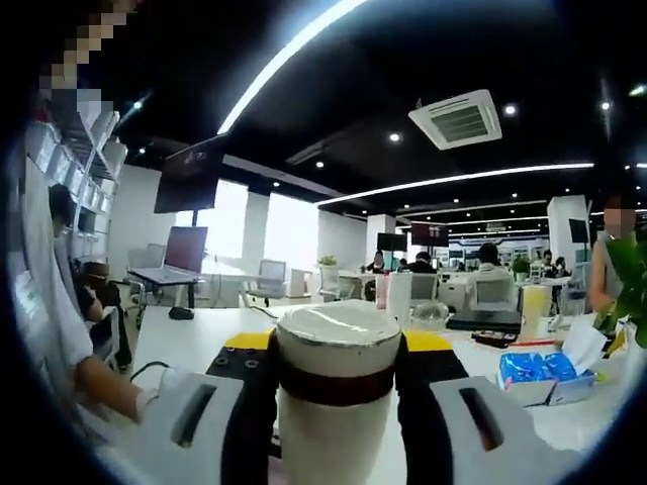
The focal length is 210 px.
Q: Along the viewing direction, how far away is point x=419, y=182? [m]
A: 4.197
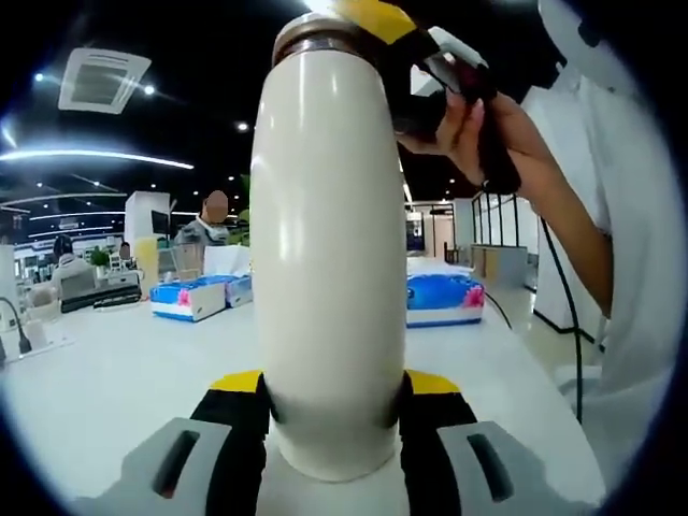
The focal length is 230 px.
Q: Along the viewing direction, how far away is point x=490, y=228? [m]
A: 4.664
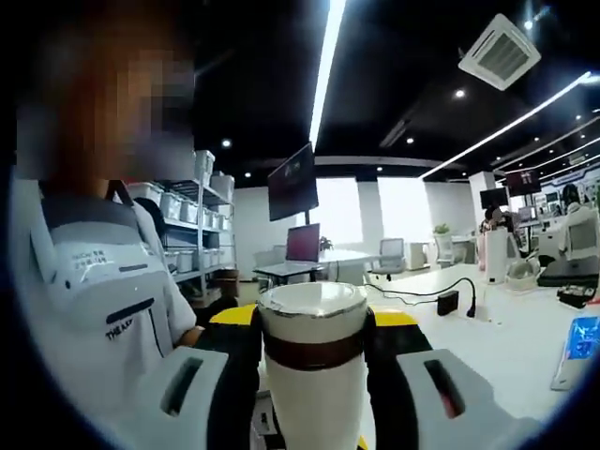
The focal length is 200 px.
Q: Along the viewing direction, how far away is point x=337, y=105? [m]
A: 2.701
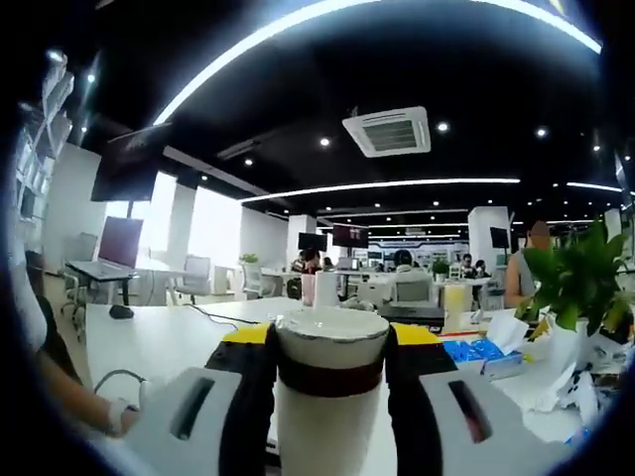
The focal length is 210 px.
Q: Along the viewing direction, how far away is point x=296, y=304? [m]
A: 1.122
